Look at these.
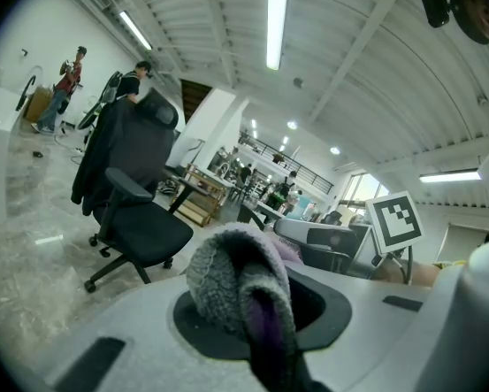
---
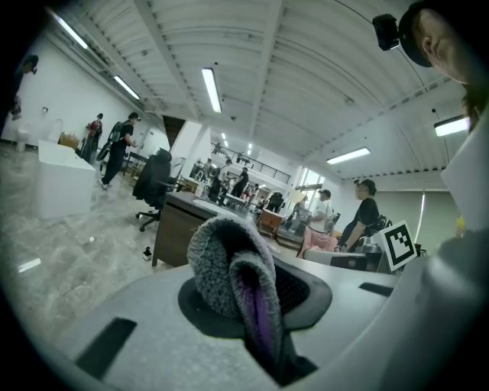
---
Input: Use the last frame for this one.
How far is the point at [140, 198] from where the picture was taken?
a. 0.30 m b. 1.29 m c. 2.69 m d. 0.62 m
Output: b
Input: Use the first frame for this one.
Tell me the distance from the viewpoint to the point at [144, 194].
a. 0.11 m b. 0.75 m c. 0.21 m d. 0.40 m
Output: d
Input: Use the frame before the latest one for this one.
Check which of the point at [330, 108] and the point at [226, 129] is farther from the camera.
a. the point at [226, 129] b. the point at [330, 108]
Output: a
